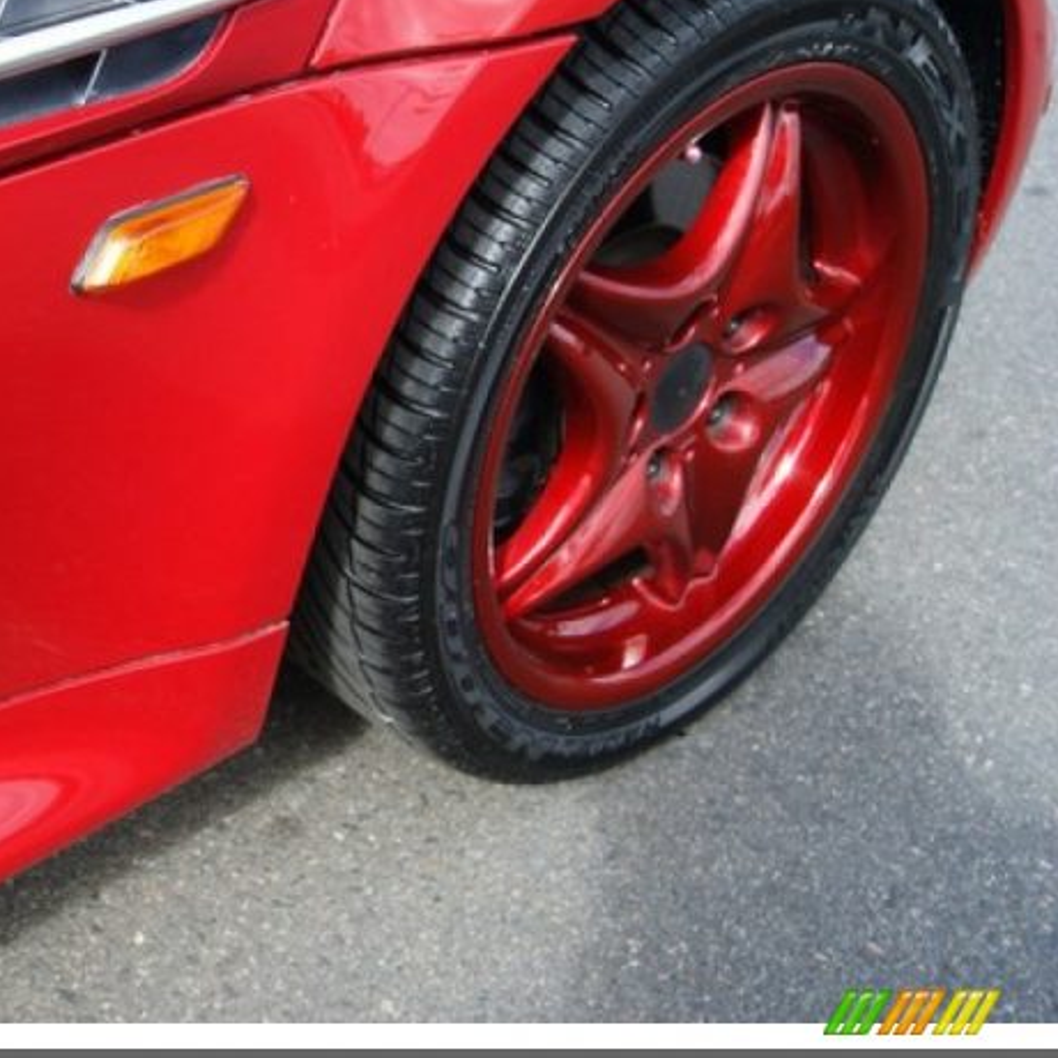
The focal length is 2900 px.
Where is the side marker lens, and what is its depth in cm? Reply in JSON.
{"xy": [159, 235], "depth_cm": 138.3}
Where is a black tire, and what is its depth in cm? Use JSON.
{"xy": [514, 267], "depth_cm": 151.0}
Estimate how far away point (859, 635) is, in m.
1.96
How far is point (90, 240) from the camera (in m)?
1.36
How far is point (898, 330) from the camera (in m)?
1.82
